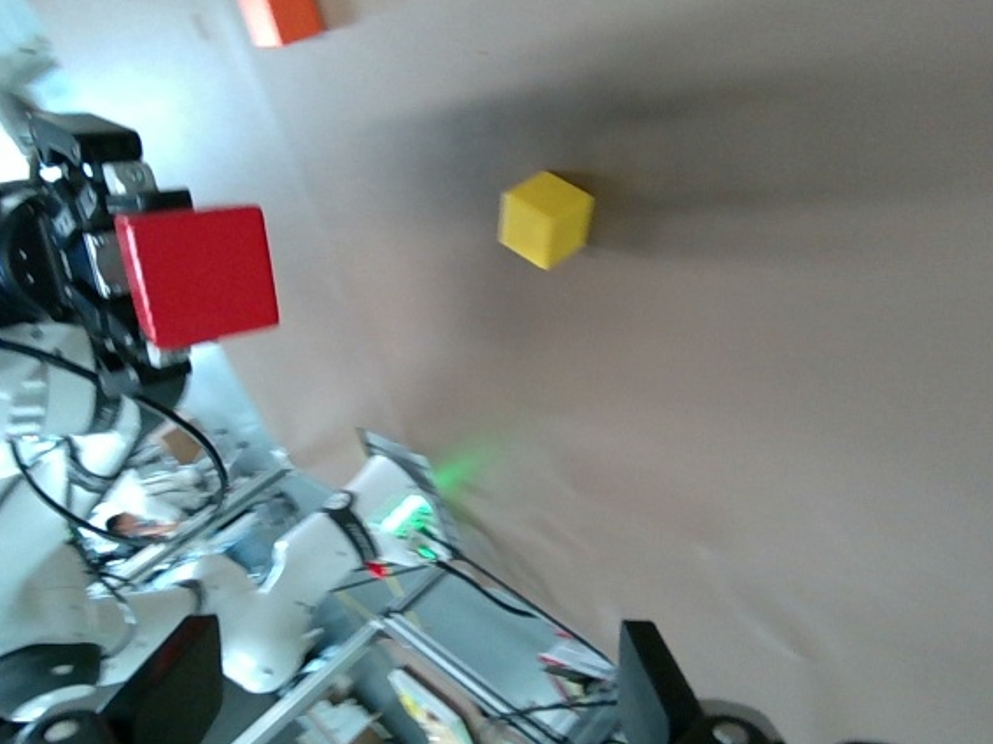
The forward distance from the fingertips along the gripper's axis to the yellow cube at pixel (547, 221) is 36 cm.
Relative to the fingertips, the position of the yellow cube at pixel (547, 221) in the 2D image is higher.
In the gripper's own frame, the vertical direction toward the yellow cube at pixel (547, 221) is up.
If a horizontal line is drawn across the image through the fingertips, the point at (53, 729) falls below it.
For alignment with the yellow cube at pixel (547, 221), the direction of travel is right.
